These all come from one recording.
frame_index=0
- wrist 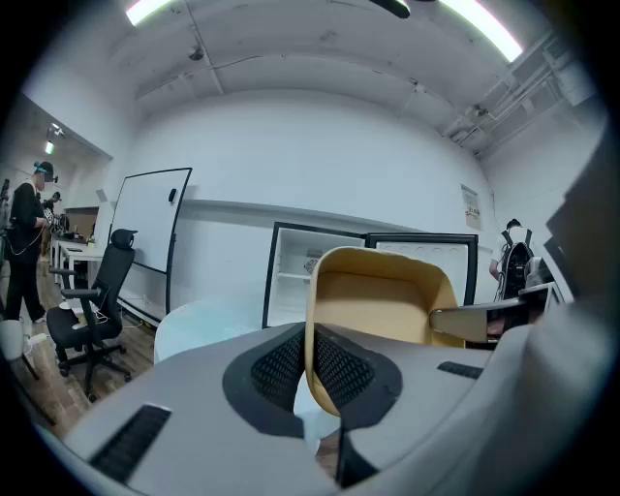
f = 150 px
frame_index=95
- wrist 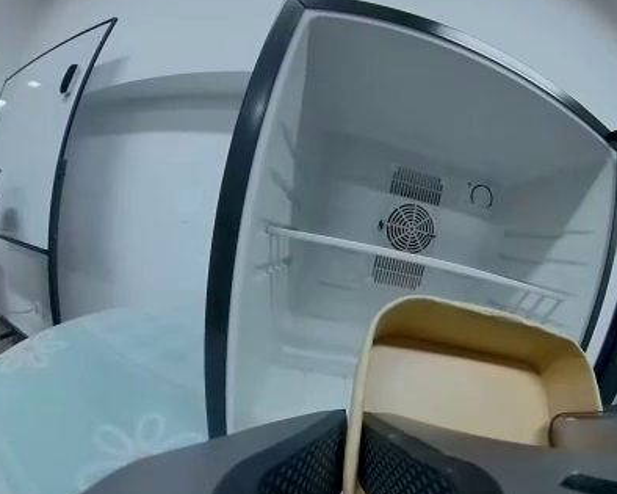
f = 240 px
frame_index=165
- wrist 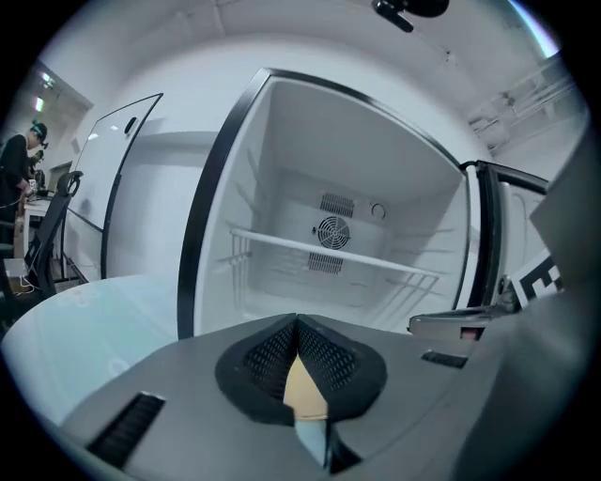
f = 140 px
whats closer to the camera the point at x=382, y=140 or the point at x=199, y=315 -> point at x=199, y=315
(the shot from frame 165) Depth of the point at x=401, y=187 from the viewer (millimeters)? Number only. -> 276
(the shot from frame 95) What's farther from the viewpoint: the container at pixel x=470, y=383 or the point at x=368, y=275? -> point at x=368, y=275
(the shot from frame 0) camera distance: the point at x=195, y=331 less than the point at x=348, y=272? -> no
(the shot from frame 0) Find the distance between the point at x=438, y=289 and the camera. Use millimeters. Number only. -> 137
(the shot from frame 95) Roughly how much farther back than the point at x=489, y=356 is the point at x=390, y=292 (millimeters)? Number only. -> 256
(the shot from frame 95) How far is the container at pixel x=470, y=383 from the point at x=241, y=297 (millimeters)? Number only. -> 178
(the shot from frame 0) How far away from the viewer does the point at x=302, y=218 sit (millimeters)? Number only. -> 1178
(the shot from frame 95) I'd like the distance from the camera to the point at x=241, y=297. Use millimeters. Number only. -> 186
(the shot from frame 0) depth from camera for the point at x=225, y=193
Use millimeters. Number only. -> 1061
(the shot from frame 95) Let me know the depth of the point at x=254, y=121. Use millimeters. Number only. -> 176
